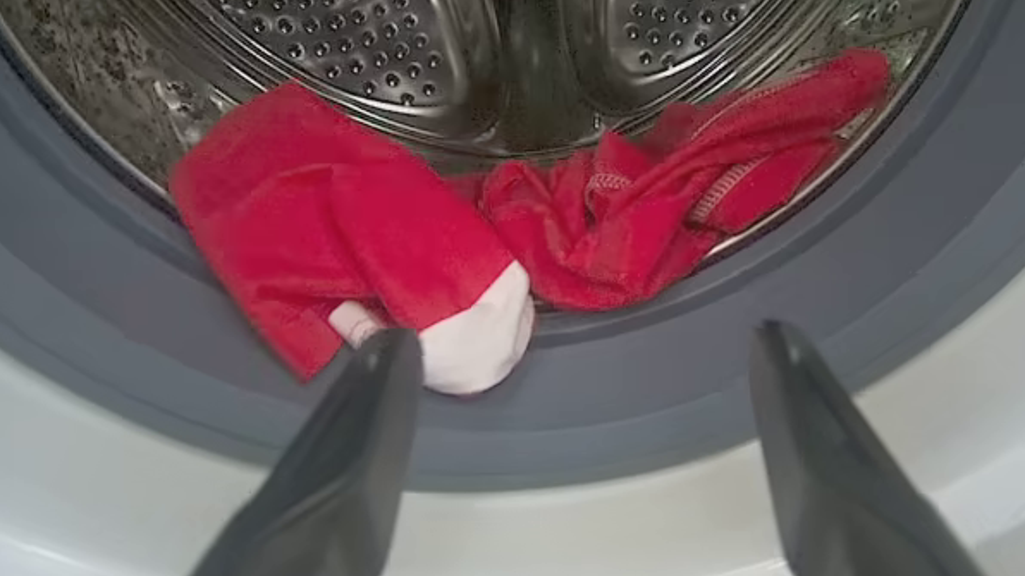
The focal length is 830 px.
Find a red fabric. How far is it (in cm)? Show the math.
Location: (325, 220)
Endpoints: (236, 302), (413, 156)
Size in the image = √((413 - 236)² + (302 - 156)²) = 229 px
Physical size ≈ 7.6 cm
Distance from the camera = focal length × physical size / size in the image = 830 × 7.6 / 229 = 27.5 cm
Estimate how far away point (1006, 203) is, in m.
0.223
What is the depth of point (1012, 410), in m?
0.277
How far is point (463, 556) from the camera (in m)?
0.299
